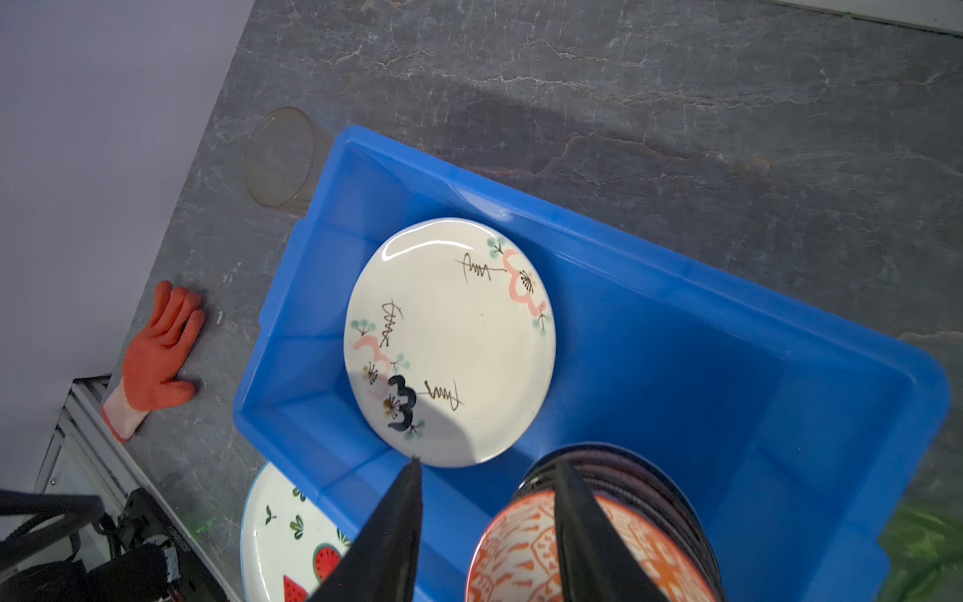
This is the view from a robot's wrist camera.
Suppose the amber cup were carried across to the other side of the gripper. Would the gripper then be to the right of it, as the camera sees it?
no

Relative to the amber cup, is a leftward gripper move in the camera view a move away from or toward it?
toward

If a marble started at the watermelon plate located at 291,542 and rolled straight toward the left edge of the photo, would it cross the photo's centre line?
no

